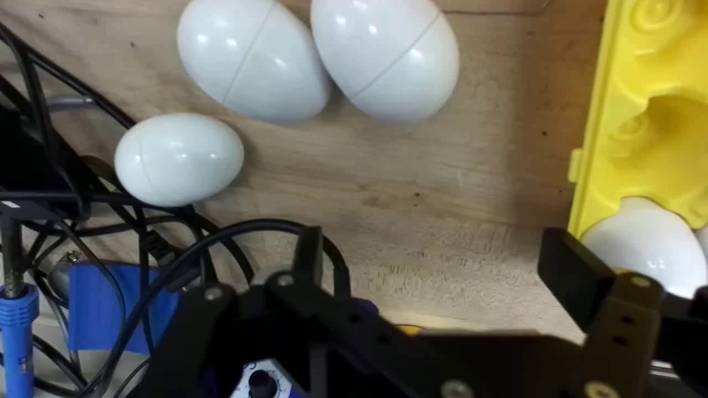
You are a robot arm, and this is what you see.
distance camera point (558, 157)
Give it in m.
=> approx. 0.194 m
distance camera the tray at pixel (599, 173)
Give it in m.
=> approx. 0.169 m
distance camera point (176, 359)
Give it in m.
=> approx. 0.085 m
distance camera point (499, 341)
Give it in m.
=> approx. 0.094 m
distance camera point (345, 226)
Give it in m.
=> approx. 0.244 m
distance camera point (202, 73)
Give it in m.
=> approx. 0.149 m
